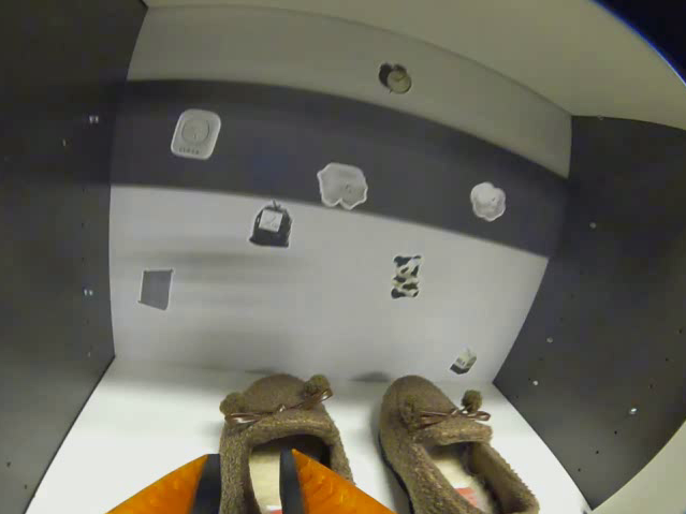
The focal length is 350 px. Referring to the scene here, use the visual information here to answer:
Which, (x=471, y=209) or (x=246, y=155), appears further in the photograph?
(x=471, y=209)

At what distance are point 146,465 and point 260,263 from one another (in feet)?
0.740

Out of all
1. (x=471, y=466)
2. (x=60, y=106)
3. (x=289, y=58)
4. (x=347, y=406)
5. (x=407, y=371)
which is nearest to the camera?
(x=60, y=106)

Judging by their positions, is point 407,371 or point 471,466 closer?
point 471,466

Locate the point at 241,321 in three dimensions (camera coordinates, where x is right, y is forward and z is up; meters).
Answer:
(-0.101, 0.326, -0.073)

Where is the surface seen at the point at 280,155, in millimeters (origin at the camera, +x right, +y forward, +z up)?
(-51, 294, 105)

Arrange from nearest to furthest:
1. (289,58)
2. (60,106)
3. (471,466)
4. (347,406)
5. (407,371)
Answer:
(60,106)
(471,466)
(289,58)
(347,406)
(407,371)

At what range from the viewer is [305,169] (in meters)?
0.304

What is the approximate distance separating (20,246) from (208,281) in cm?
18.8

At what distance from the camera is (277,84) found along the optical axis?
0.902 ft

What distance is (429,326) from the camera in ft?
1.289

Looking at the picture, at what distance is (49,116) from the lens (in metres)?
0.136

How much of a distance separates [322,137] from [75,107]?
8.18 inches

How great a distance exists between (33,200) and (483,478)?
396 mm

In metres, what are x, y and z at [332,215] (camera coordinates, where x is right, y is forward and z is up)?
(-0.009, 0.323, 0.045)

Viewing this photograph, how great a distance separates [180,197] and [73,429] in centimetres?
25.1

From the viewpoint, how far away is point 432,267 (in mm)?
370

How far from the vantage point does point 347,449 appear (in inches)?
10.19

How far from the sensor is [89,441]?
175 millimetres

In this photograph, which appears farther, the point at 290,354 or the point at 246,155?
the point at 290,354

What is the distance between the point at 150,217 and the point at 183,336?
0.467ft

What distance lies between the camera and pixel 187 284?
30.0cm

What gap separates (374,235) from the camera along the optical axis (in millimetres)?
340
